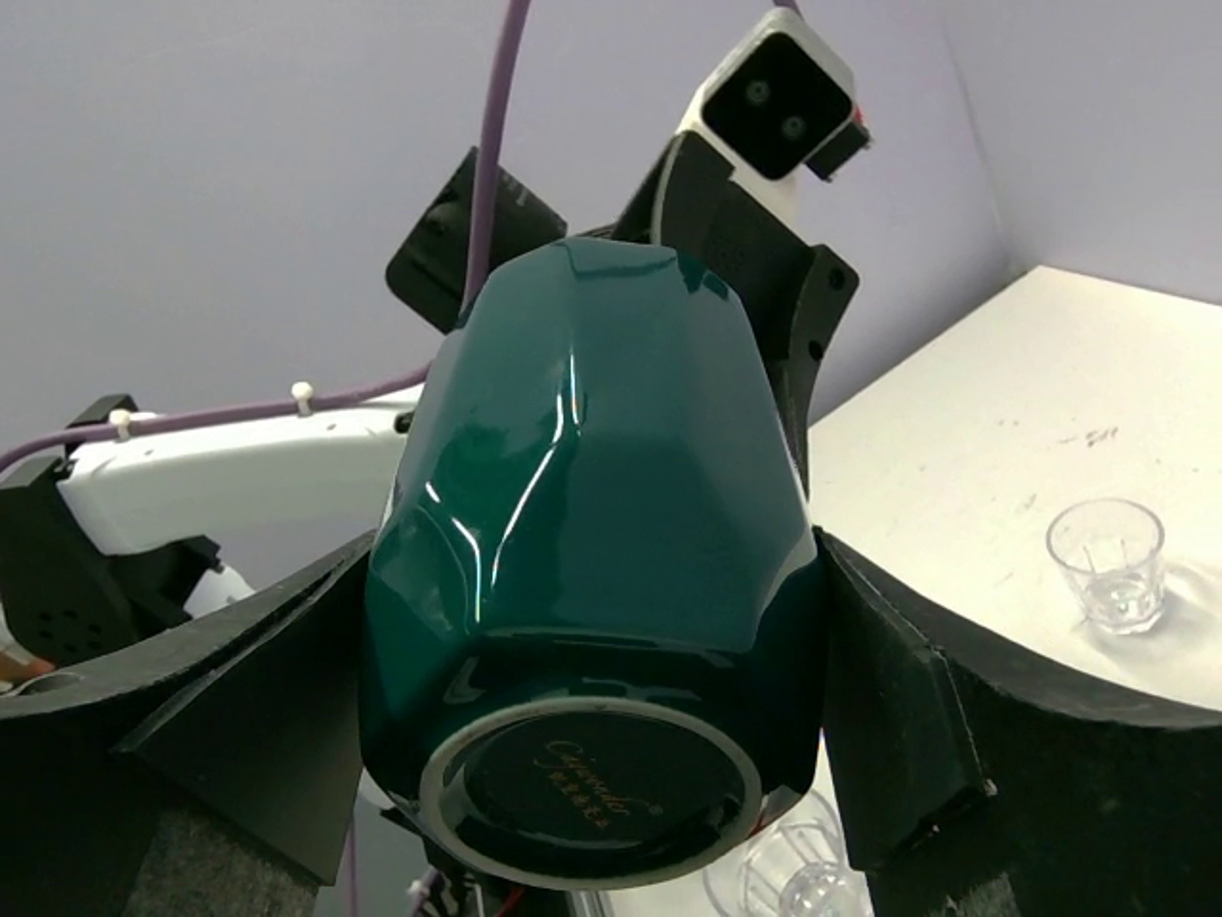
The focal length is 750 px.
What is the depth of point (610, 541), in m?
0.106
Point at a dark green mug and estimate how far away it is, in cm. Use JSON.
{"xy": [592, 663], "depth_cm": 9.8}
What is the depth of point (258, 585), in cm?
76.3
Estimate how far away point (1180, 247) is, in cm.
65.6
